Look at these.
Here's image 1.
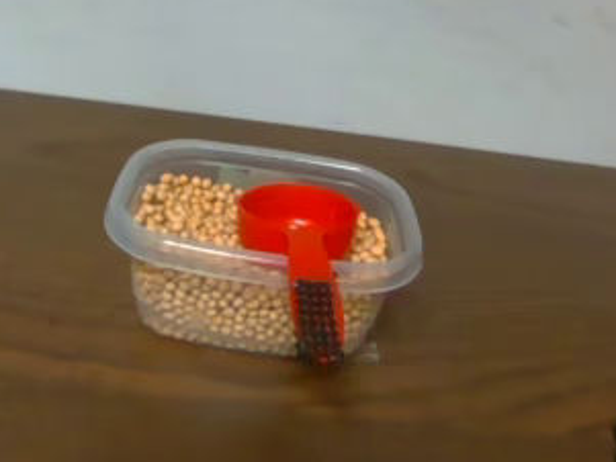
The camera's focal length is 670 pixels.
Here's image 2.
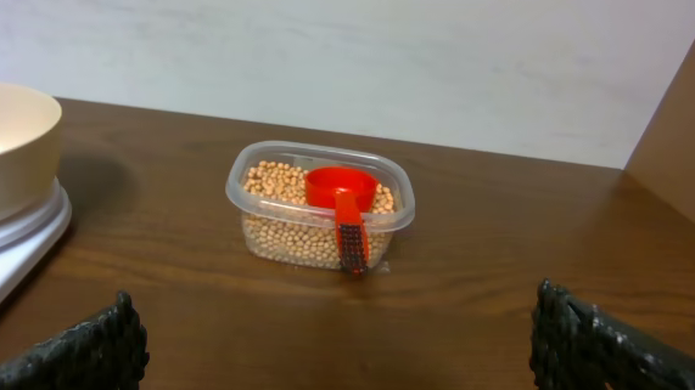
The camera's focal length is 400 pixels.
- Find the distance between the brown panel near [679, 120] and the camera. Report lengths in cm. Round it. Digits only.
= 60
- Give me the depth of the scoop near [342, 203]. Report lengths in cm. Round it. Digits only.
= 31
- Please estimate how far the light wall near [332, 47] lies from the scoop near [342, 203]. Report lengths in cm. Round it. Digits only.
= 32
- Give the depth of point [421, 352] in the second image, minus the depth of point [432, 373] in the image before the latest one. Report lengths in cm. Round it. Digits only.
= -7
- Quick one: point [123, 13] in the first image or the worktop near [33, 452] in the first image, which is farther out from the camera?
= point [123, 13] in the first image
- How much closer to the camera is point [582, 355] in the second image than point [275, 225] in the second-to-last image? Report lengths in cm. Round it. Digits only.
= 26
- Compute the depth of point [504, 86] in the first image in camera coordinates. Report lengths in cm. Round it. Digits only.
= 62
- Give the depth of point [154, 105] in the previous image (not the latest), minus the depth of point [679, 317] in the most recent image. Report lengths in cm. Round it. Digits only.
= 22
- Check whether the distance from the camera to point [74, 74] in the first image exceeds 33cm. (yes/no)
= yes
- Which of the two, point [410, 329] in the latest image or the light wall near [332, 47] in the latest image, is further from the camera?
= light wall near [332, 47] in the latest image
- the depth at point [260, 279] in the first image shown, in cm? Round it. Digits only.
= 30
